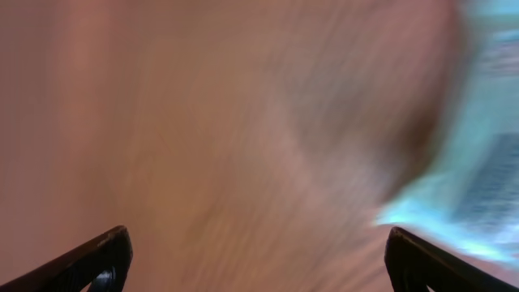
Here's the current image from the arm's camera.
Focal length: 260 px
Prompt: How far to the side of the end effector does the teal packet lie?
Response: Right 116 mm

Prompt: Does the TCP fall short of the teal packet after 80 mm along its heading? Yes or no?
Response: No

